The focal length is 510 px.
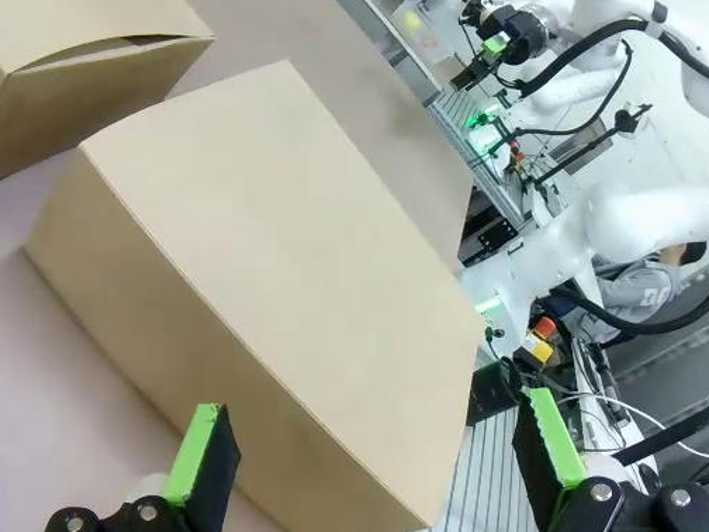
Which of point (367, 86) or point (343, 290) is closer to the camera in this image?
point (343, 290)

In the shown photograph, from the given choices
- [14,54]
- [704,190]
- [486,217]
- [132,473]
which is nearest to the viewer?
[14,54]

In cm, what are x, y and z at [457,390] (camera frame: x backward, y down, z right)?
(-31.2, 7.9, 6.5)

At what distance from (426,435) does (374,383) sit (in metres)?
0.04

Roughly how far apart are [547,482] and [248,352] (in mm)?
134

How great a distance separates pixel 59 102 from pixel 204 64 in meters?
0.26

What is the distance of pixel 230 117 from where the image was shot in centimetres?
27.0

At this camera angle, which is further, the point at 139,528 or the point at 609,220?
the point at 609,220

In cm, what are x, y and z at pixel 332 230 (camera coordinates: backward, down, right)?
(-29.4, -2.1, -1.3)

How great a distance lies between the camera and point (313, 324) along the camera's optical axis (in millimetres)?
240

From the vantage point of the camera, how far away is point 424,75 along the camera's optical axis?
6.037 feet

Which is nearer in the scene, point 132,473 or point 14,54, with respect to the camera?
point 14,54

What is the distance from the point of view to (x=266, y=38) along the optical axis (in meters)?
0.59

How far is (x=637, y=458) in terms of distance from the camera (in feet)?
1.75

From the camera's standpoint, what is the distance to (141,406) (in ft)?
0.80

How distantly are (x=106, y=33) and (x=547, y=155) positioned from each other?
8.385 ft

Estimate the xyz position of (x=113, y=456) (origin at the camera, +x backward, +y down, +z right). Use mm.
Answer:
(-218, 92, -118)

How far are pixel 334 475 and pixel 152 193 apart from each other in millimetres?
152

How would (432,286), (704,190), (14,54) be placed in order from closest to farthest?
(14,54), (432,286), (704,190)

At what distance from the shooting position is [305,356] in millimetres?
226

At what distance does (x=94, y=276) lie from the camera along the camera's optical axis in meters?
0.22

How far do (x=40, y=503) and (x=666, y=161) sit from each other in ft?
11.12

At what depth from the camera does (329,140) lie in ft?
1.13
